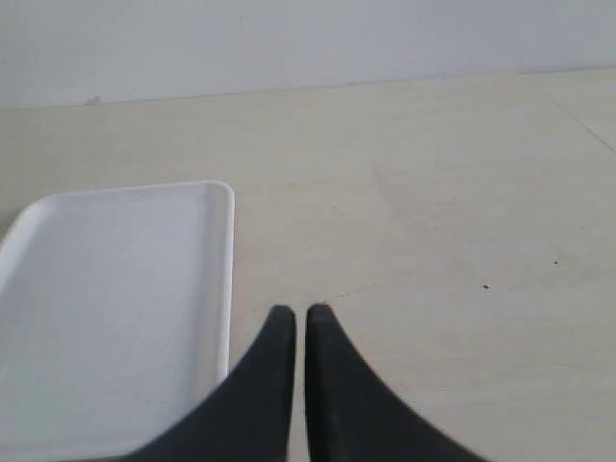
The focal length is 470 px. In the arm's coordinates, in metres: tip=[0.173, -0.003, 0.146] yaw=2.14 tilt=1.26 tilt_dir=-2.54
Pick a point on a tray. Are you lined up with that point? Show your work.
Tray: pixel (116, 290)
Going straight down, the gripper lands: below the picture
Gap right in the picture ≈ -0.153 m
Gap up in the picture ≈ 0.171 m
Picture right, in the arm's axes = (cos(yaw), sin(yaw)) = (cos(2.14), sin(2.14)) = (-0.539, 0.842)
Picture up, in the arm's axes = (-sin(yaw), cos(yaw)) = (-0.842, -0.539)
Move = gap right × picture right + gap up × picture up = -0.153 × (-0.539, 0.842) + 0.171 × (-0.842, -0.539) = (-0.062, -0.221) m
New position = tip + move = (0.173, -0.003) + (-0.062, -0.221) = (0.111, -0.224) m
Length of the move = √((-0.062)² + (-0.221)²) = 0.230 m
Lined up (within 0.02 m)? 0.230 ≥ 0.02, so no
